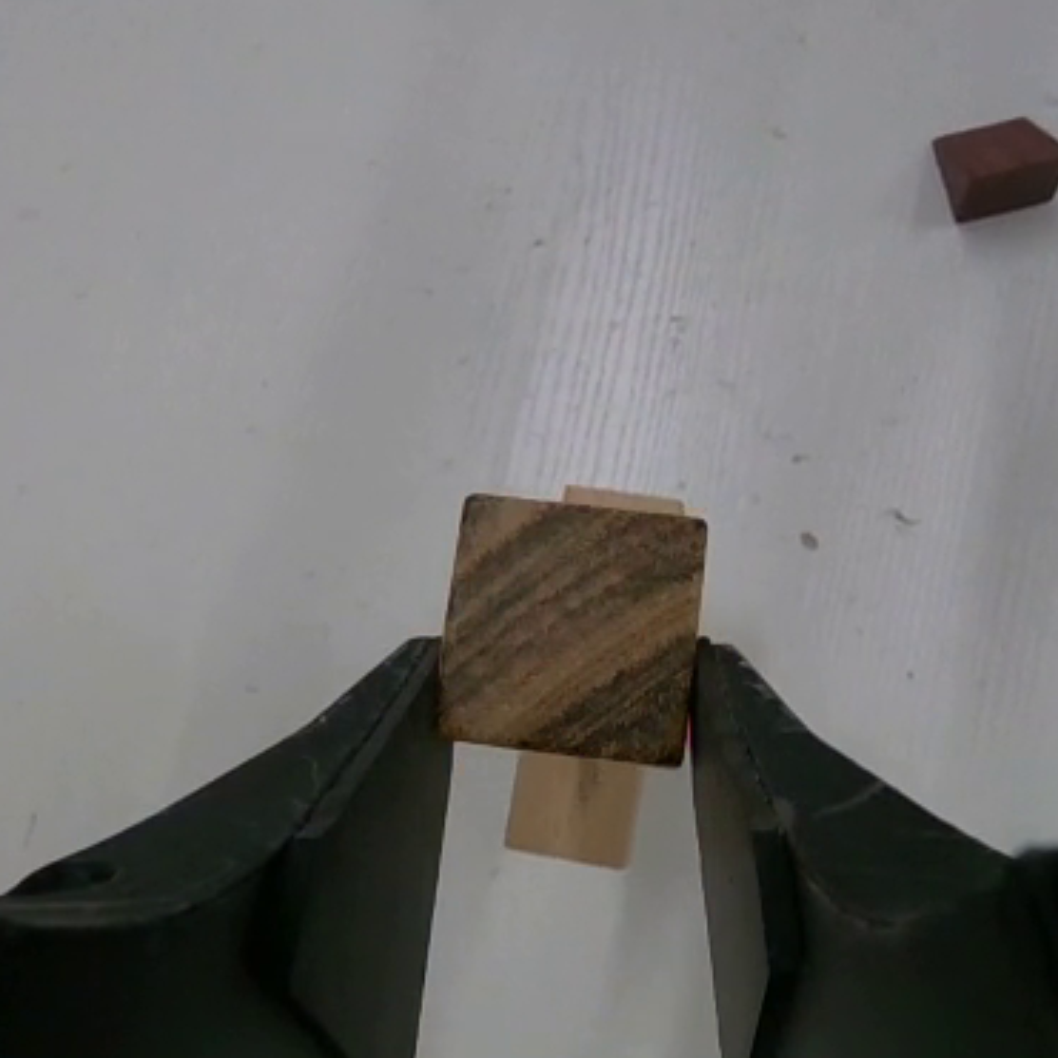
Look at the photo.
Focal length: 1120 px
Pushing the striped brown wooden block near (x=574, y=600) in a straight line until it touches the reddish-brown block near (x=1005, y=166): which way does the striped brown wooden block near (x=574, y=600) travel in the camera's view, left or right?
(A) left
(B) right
B
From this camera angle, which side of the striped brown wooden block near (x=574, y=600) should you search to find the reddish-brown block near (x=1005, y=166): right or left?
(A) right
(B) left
A
